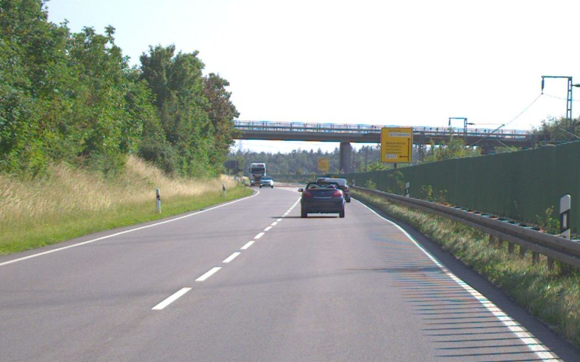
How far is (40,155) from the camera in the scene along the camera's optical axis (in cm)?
6224

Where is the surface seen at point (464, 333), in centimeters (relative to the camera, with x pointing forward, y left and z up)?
(1739, -168, -146)

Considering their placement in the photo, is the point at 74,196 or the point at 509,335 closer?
the point at 509,335

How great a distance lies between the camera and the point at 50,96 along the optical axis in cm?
5540

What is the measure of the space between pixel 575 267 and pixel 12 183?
3150 cm

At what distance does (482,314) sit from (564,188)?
680cm

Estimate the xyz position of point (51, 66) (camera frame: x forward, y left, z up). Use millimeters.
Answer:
(61590, 8043, 3827)

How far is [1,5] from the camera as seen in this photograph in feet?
174

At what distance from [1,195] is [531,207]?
2207 centimetres

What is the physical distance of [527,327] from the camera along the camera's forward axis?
18043 mm

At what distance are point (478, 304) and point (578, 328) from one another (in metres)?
3.66

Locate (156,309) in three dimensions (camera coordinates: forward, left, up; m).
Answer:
(20.01, 1.46, -1.41)

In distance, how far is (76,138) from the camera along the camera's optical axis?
74.4 metres

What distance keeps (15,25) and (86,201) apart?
6.03 m

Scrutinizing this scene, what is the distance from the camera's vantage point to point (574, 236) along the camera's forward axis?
960 inches

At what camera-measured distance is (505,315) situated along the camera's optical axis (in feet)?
63.8

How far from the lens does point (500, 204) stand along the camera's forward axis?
37846 mm

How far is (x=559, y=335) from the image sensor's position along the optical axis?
56.7 feet

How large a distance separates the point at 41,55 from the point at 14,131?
4335mm
